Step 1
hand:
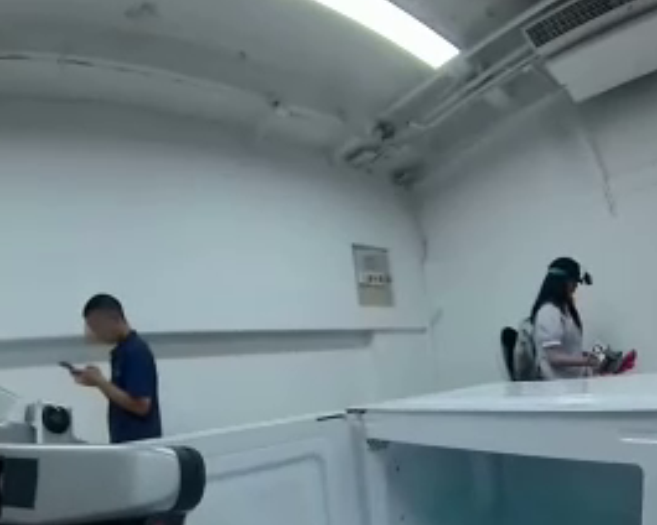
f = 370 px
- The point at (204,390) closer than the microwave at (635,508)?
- No
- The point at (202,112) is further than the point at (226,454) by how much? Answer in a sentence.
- The point at (202,112) is 2.50 m farther back.
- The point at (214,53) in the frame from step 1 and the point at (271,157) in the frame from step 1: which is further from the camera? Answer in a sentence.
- The point at (271,157) in the frame from step 1 is more distant.
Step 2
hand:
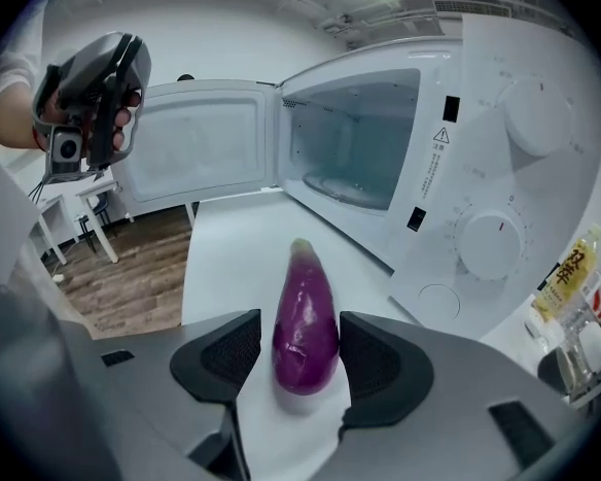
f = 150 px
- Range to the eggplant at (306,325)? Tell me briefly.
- Close to 0.08 m.
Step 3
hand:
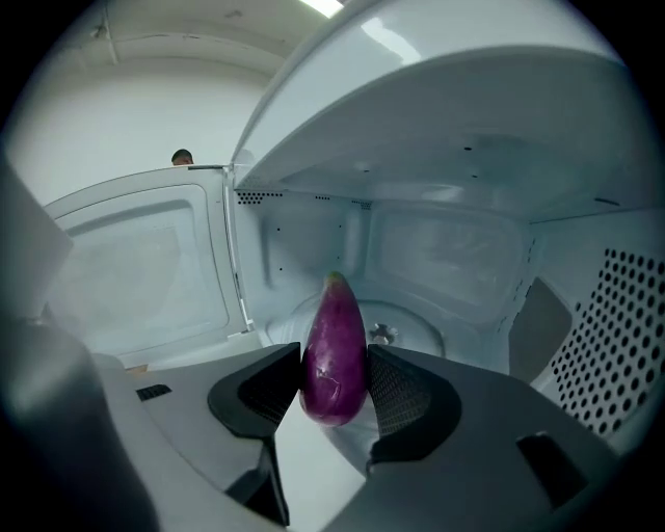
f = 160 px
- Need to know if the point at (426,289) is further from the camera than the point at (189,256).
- Yes
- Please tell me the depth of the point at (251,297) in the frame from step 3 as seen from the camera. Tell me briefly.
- Roughly 0.22 m from the viewpoint.
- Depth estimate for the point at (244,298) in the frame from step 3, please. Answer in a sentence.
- It's roughly 0.21 m from the lens.
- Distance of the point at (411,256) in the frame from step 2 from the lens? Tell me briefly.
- Approximately 0.14 m.
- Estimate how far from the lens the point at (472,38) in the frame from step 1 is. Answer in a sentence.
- I'd say 2.61 m.
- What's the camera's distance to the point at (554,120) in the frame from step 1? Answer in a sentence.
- It's 2.77 m away.
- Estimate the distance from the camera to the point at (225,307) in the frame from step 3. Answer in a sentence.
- The point at (225,307) in the frame from step 3 sits about 0.20 m away.
